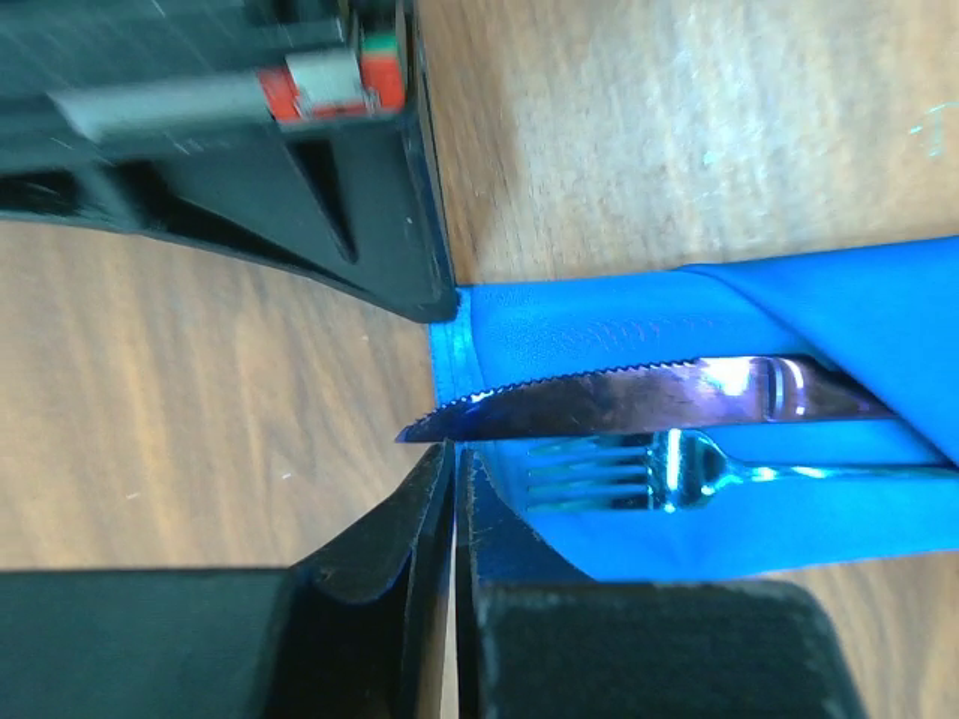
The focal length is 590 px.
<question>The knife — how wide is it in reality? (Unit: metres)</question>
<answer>In reality, the knife is 0.018 m wide.</answer>
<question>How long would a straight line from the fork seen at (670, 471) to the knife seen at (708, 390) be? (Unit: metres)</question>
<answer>As the crow flies, the fork seen at (670, 471) to the knife seen at (708, 390) is 0.025 m.</answer>
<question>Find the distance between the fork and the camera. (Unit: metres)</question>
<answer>The distance from the camera to the fork is 0.161 m.</answer>
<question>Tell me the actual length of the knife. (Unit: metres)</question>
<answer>At its longest, the knife measures roughly 0.115 m.</answer>
